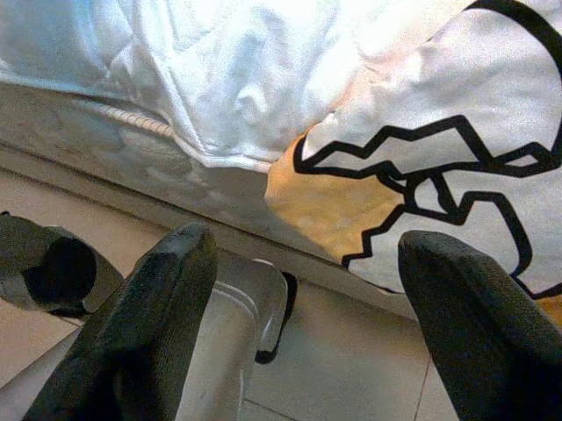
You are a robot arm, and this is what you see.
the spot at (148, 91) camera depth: 10 inches
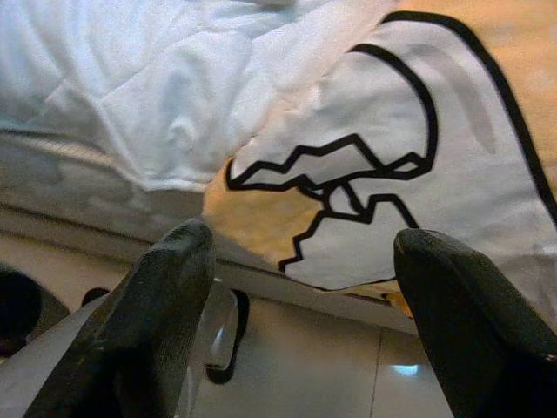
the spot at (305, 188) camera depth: 9 inches
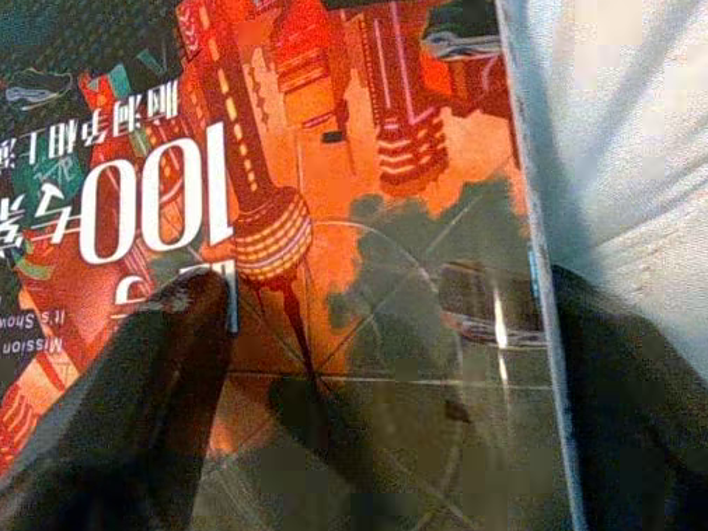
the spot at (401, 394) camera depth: 4 inches
